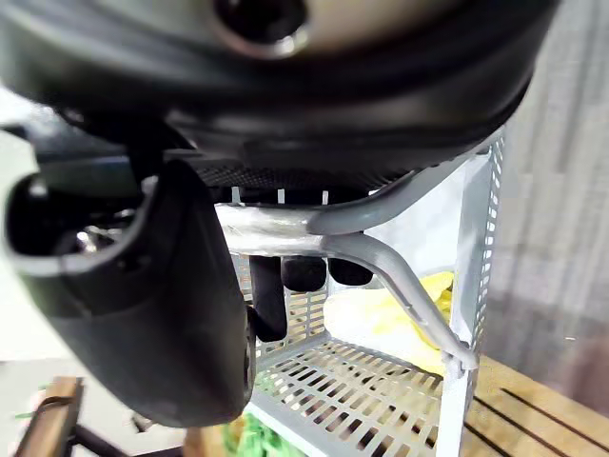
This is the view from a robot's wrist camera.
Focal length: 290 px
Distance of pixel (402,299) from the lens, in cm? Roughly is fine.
11 cm.
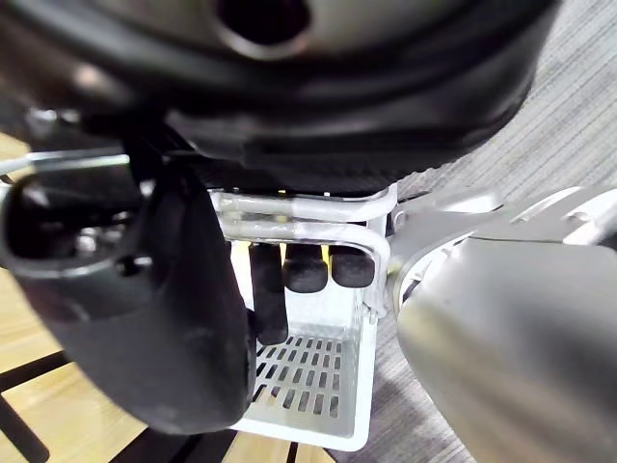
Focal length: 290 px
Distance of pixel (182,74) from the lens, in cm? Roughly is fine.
4 cm.
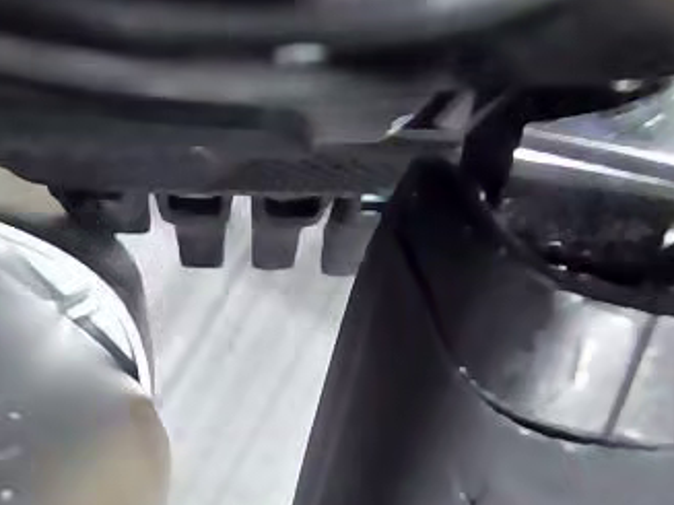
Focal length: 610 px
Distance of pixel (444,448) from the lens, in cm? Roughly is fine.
5 cm.
